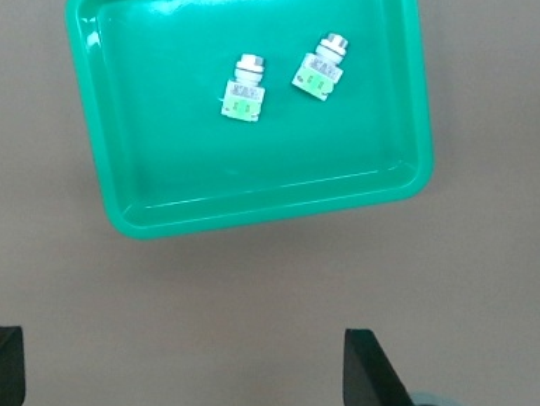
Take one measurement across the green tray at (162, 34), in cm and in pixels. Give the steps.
Actual size ≈ 33.0 cm
Edge pixels: (85, 113), (421, 57)
Size in pixels = √((421 - 85)² + (113 - 57)²) = 341 px
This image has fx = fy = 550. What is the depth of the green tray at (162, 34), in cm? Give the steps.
Depth = focal length × actual size / size in pixels = 550 × 33.0 / 341 = 53.2 cm
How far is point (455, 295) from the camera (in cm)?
58.9
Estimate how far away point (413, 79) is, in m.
0.52
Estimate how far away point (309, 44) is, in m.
0.55
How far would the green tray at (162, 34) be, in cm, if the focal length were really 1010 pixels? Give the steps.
Depth = focal length × actual size / size in pixels = 1010 × 33.0 / 341 = 97.7 cm
